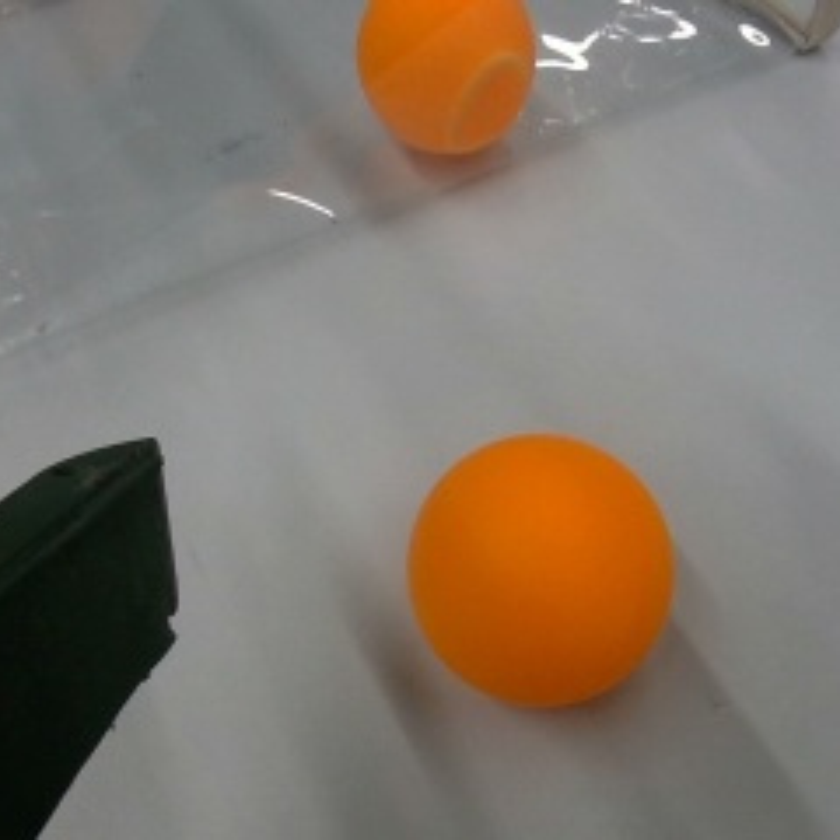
Ignore everything else; how wide is the orange ball near column 540, row 568? (in metres)

0.04

How far away from the viewer does the orange ball near column 540, row 568 sit? (in metres)

0.10

